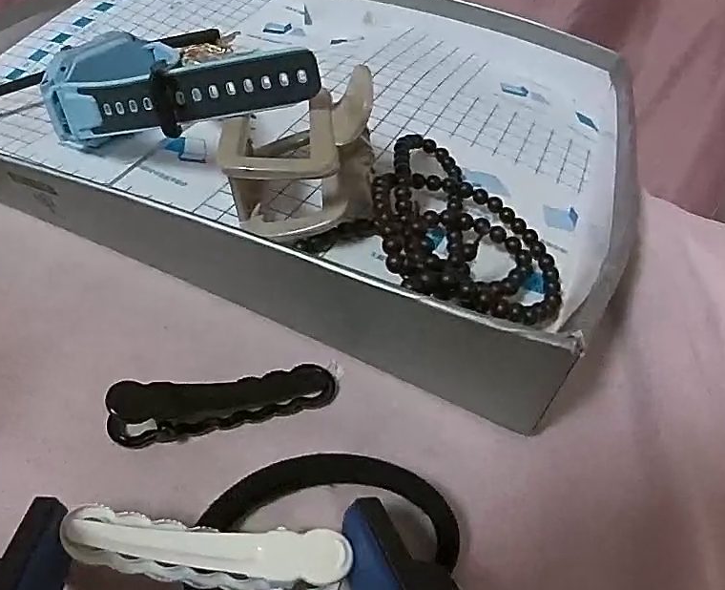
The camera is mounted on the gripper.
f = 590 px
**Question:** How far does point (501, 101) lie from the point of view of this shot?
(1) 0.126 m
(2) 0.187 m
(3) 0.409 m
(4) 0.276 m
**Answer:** 4

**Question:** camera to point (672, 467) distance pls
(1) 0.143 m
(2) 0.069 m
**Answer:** 1

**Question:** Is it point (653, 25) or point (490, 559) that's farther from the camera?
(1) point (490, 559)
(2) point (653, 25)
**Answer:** 2

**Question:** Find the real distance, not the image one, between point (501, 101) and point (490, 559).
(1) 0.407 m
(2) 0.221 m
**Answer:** 2

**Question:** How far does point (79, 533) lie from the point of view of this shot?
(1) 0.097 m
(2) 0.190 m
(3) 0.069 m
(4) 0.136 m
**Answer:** 1

